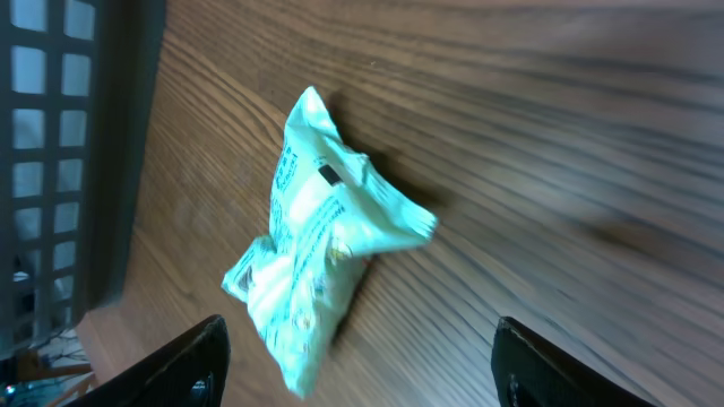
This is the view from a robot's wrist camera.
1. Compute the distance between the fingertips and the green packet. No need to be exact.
roughly 4 cm
